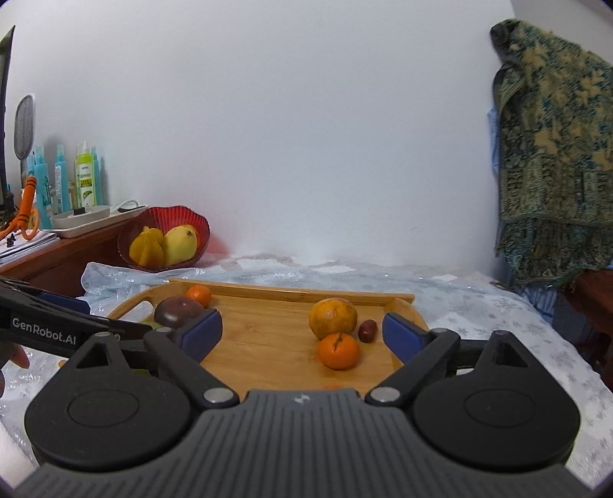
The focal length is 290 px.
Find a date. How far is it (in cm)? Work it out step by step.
Location: (367, 330)
Opposite edges: (367, 319), (367, 343)
Apparent size = 343 - 319 = 24 px
Actual size ≈ 2.7 cm
Depth = focal length · actual size / apparent size = 290 · 2.7 / 24 = 32.6 cm
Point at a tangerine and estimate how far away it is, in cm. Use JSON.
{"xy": [339, 351], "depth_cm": 25.3}
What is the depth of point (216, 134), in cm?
65.6
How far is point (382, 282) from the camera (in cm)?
49.6
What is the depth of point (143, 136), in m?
0.68
